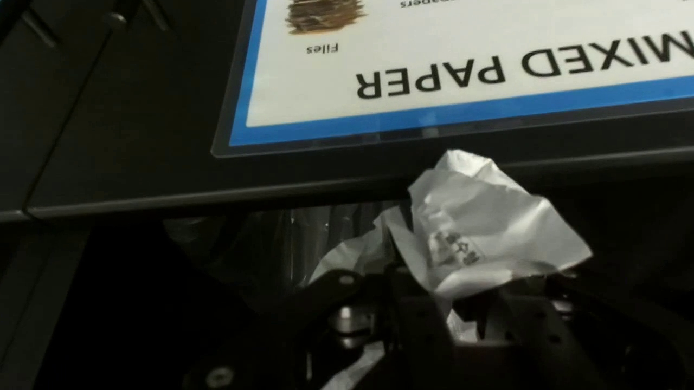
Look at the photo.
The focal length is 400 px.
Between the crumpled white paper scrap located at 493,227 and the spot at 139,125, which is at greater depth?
spot at 139,125
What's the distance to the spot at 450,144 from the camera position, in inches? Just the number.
6.5
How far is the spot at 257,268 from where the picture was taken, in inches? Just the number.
13.8
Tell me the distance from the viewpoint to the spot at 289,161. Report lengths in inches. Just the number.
6.8
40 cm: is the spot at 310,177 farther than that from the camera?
no
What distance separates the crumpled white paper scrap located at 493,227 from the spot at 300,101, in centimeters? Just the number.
11.1
